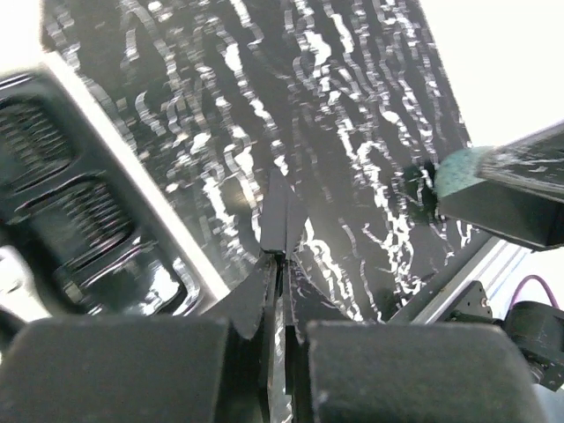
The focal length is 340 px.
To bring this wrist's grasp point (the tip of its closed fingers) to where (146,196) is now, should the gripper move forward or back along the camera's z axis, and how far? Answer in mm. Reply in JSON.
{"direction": "forward", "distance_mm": 91}

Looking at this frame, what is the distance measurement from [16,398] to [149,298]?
0.769 feet

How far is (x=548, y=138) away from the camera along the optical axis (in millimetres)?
172

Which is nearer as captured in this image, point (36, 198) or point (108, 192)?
point (36, 198)

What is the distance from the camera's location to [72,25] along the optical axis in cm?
28.1

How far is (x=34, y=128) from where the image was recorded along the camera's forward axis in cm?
21.8

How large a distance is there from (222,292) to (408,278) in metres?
0.30

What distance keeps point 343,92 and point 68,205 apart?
0.34 meters

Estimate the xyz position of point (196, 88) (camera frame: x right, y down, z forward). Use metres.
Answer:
(-0.085, -0.123, 0.332)

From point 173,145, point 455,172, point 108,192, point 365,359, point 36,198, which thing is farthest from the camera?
point 455,172

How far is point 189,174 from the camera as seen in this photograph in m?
0.32

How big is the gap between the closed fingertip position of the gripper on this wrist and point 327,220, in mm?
257

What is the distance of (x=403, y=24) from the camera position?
0.52m

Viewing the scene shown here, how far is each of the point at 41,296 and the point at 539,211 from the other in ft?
1.14

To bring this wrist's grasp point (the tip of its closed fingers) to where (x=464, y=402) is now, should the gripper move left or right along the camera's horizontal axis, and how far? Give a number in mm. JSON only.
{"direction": "right", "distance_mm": 18}

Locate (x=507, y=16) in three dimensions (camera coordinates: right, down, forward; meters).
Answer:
(0.354, -0.314, 0.538)

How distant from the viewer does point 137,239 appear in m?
0.24

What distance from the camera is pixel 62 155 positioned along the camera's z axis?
22.4 centimetres

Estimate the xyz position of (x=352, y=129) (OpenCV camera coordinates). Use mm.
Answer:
(88, -109, 438)

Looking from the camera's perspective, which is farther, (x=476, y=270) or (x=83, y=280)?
(x=476, y=270)

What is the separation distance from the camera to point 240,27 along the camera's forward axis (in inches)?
14.43

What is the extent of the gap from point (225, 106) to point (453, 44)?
471 millimetres

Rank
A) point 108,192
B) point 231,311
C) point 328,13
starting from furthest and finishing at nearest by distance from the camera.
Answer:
point 328,13 → point 108,192 → point 231,311

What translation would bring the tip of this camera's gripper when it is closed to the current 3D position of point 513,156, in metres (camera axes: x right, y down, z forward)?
(0.120, -0.049, 0.025)

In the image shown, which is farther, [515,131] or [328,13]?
[515,131]

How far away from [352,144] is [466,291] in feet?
0.96

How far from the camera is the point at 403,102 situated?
49.9 cm
